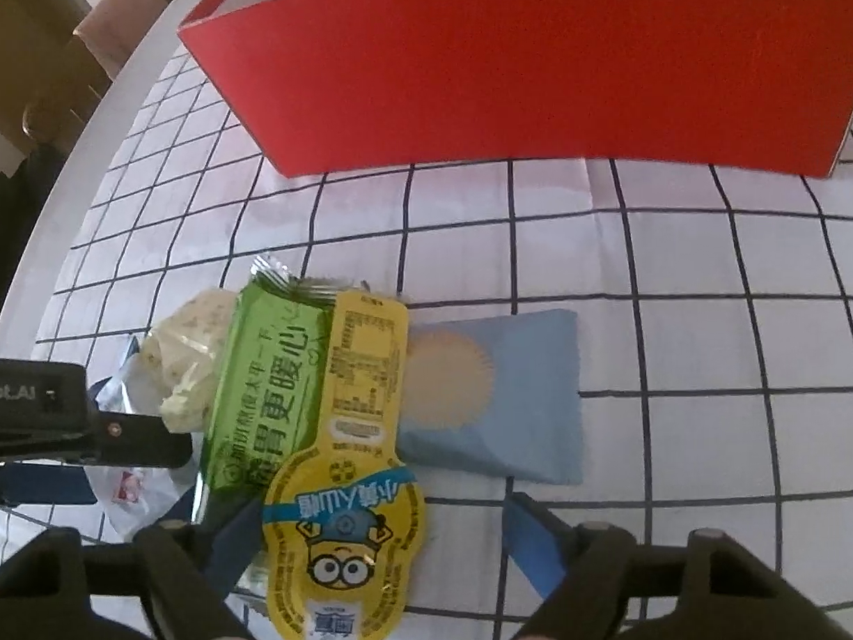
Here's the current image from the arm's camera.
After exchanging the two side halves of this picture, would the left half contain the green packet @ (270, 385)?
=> no
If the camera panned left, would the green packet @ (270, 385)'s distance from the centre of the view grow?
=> no
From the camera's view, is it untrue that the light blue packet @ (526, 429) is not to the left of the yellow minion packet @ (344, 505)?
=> no
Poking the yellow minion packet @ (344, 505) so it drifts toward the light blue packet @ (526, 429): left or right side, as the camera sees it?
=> left
